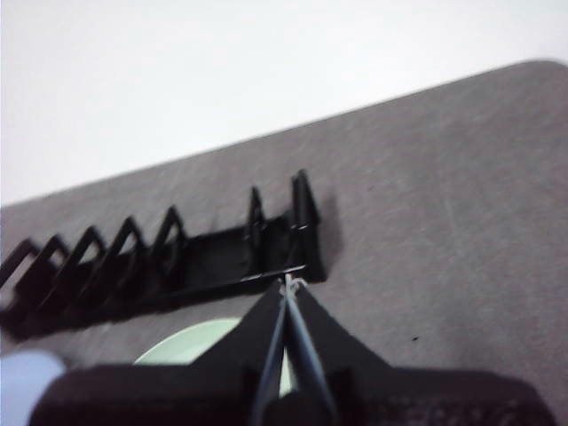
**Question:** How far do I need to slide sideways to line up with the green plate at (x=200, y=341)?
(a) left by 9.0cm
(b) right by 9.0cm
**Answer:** a

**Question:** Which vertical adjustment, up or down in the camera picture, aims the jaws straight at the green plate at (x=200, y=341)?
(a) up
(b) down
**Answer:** b

